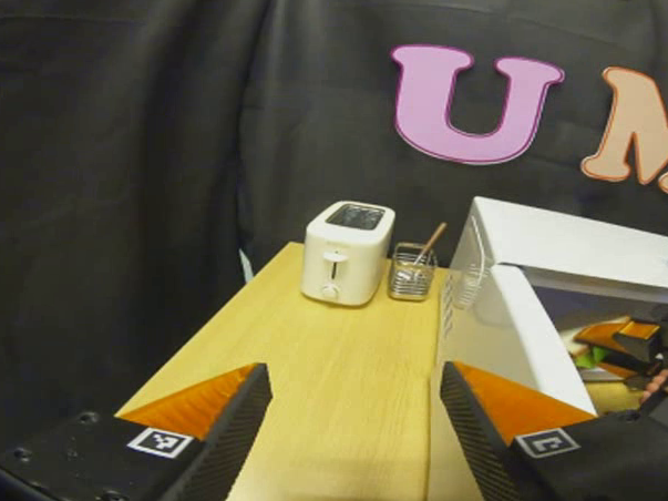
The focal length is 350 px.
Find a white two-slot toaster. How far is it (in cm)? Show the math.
Pixel: (346, 253)
Opposite edges: (304, 243), (384, 261)
Apparent size = √((384 − 304)² + (261 − 243)²) = 82 px
Actual size ≈ 12.9 cm
Depth = focal length × actual size ÷ apparent size = 350 × 12.9 ÷ 82 = 55.1 cm
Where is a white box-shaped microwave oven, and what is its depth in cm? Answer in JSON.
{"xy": [581, 275], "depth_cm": 31.4}
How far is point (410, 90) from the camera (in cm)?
61.8
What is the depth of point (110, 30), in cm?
31.8
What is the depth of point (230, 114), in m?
0.642
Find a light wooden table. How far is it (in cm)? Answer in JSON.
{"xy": [339, 386], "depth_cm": 40.8}
